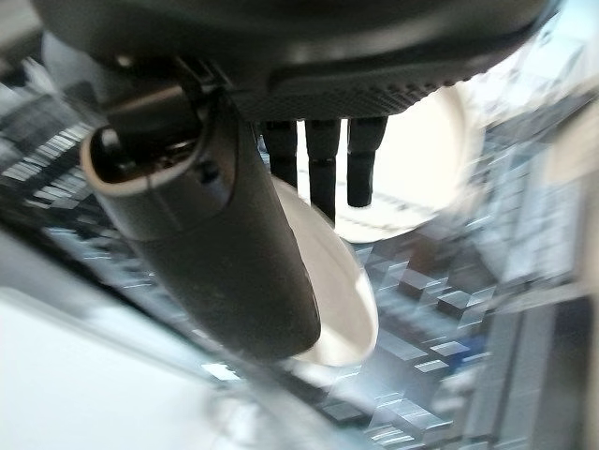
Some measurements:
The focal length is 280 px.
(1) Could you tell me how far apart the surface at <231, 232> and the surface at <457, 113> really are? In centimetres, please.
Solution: About 32.1 cm.
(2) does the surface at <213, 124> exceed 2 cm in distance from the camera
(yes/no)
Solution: Yes
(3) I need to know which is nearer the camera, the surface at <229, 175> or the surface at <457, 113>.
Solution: The surface at <229, 175>.
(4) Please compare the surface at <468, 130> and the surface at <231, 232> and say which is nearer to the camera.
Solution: the surface at <231, 232>
